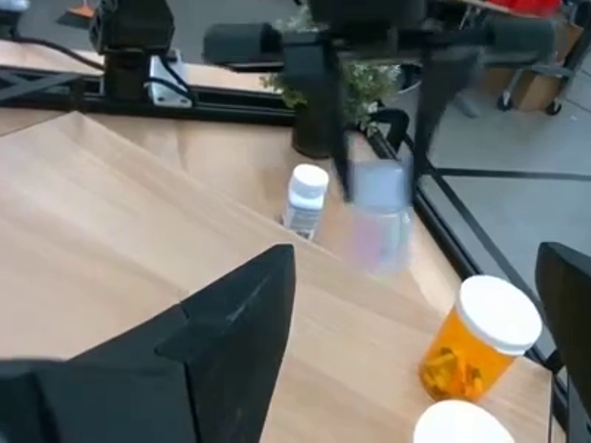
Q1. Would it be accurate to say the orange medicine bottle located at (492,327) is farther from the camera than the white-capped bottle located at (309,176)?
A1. No.

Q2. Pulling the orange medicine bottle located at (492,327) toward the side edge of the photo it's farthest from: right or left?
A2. Left.

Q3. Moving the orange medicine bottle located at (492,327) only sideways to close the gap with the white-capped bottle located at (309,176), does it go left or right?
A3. Left.

